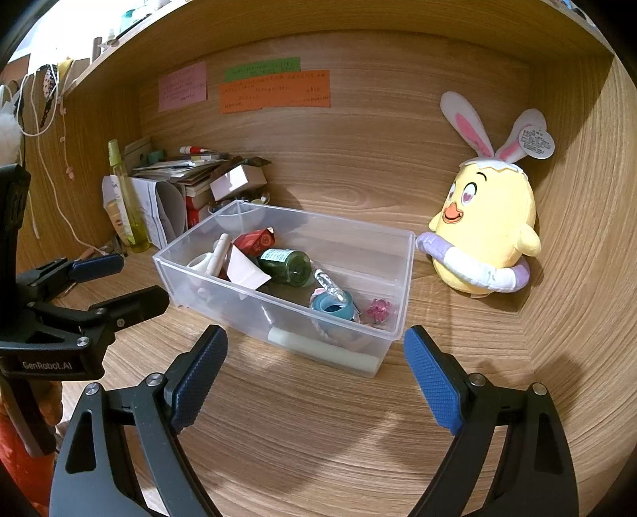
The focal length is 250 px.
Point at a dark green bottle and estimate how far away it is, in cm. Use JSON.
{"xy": [288, 266], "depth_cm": 26.4}
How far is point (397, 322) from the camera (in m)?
0.168
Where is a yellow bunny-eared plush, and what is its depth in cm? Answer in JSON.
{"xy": [487, 214], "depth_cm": 21.2}
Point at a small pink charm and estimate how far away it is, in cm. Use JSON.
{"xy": [379, 309], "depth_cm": 26.7}
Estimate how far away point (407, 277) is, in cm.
21.0
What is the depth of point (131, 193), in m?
0.331
